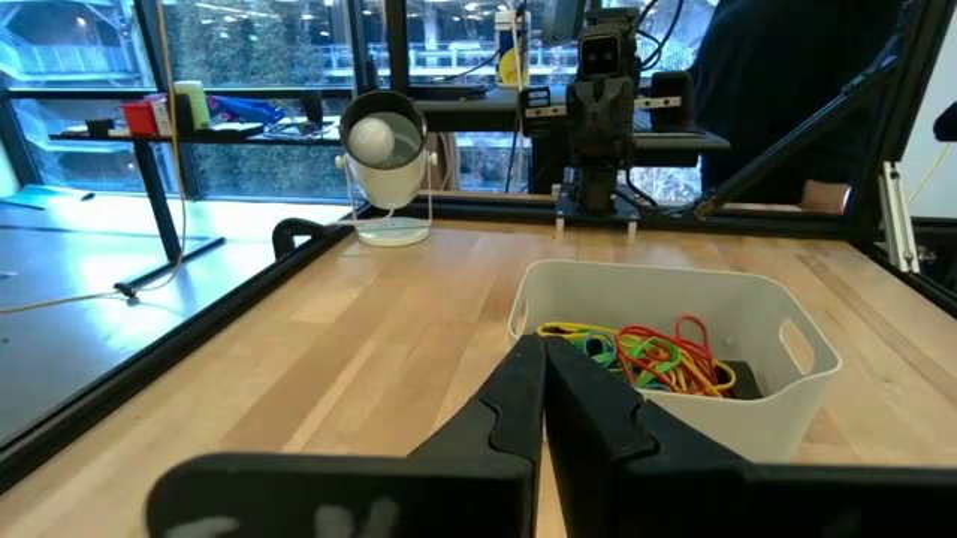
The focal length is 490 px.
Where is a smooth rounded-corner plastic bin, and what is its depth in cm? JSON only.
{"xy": [616, 296], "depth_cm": 40.7}
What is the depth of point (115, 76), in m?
3.38
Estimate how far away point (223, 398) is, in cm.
37.1
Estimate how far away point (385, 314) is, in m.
0.49
